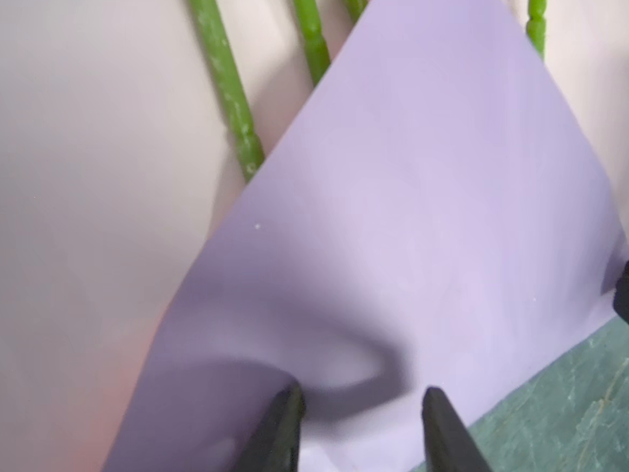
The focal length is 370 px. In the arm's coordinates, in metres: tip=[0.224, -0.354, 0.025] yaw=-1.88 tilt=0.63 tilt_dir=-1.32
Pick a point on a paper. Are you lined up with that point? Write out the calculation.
Paper: pixel (307, 298)
Going straight down, the gripper lands at: (334, 400)
Gap right in the image ≈ -0.008 m
Gap up in the image ≈ 0.029 m
Image right, in the arm's axes = (cos(yaw), sin(yaw)) = (cos(-1.88), sin(-1.88)) = (-0.304, -0.953)
Image up, in the arm's axes = (-sin(yaw), cos(yaw)) = (0.953, -0.304)
Move = gap right × image right + gap up × image up = -0.008 × (-0.304, -0.953) + 0.029 × (0.953, -0.304) = (0.030, -0.001) m
Goal = tip + move = (0.224, -0.354) + (0.030, -0.001) = (0.254, -0.355) m
Distance to move = √(0.030² + (-0.001)²) = 0.030 m
Lined up (within 0.02 m)? 0.030 ≥ 0.02, so no
